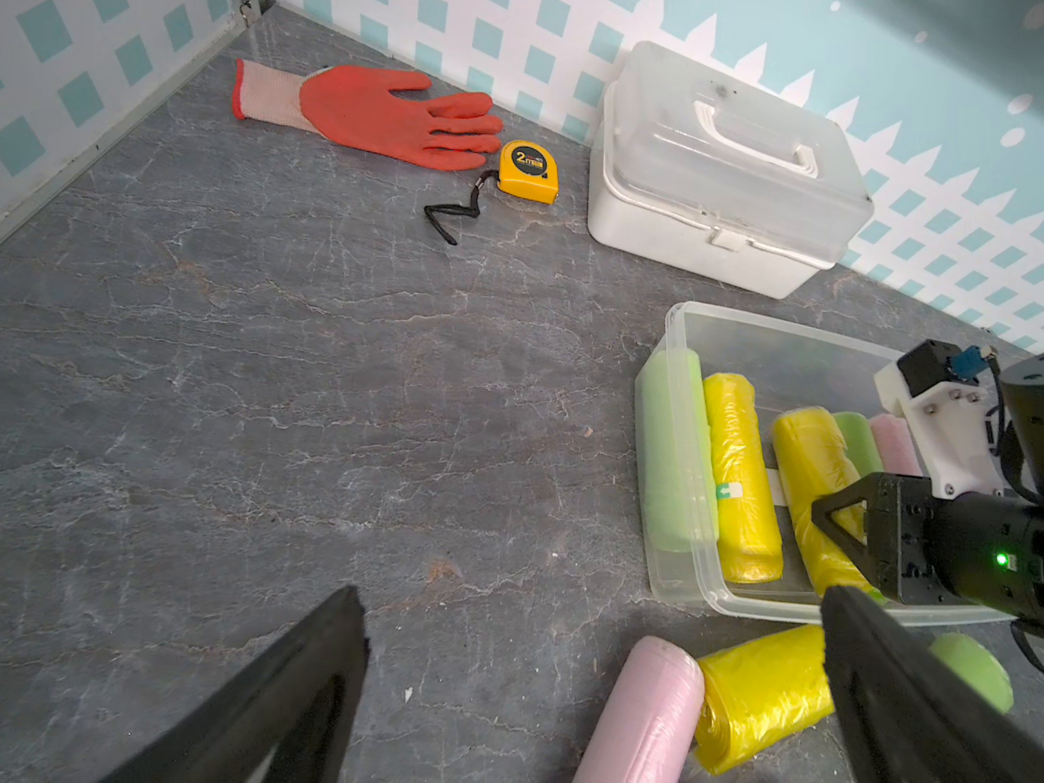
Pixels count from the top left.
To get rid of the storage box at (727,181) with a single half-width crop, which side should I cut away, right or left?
Right

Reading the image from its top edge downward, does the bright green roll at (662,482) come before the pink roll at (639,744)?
Yes

